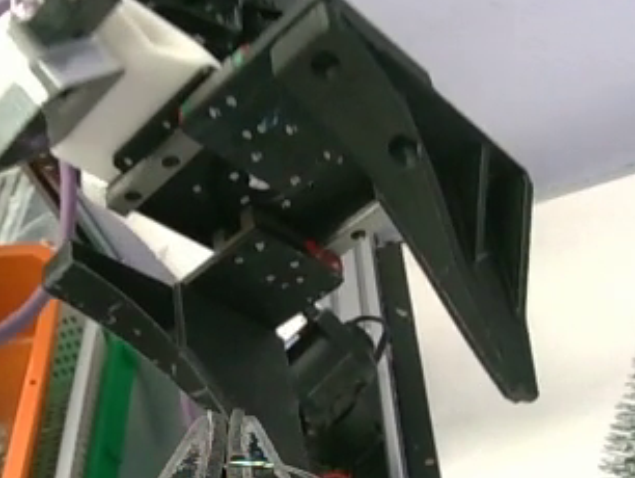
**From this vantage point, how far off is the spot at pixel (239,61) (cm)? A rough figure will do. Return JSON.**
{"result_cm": 24}

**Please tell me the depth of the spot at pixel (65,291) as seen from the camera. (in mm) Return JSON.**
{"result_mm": 274}

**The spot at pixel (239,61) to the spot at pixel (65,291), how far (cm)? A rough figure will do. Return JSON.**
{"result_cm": 10}

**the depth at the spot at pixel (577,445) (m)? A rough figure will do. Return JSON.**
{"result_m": 0.62}

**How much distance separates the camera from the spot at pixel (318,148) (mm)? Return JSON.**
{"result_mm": 263}

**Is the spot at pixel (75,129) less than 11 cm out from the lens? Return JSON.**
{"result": false}

